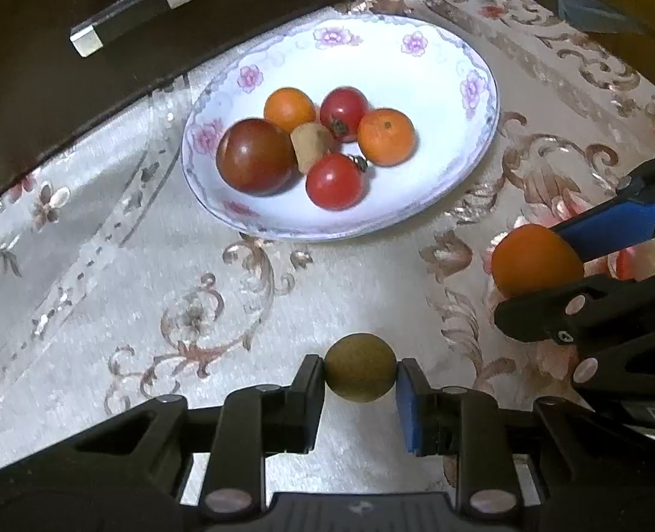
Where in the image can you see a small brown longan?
(361, 366)

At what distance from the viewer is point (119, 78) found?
294 millimetres

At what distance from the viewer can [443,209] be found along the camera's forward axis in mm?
225

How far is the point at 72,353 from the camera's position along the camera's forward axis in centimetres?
22.8

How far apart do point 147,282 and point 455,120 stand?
7.68 inches

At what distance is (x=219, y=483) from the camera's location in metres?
0.066

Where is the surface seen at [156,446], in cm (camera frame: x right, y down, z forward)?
(-3.1, 3.2, 7.2)

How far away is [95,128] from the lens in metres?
0.310

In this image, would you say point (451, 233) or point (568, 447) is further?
point (451, 233)

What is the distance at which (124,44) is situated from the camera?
27.6cm

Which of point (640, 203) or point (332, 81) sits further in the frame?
point (332, 81)

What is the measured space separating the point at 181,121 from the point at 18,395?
8.48 inches

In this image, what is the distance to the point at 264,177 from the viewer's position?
0.734 ft

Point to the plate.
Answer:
(468,158)

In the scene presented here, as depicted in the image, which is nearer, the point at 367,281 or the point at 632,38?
the point at 367,281

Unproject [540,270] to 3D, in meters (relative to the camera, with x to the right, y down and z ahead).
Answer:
(0.070, 0.002, 0.137)

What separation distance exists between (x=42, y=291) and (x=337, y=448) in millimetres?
216

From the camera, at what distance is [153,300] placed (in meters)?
0.236

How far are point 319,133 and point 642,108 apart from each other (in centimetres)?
20.8
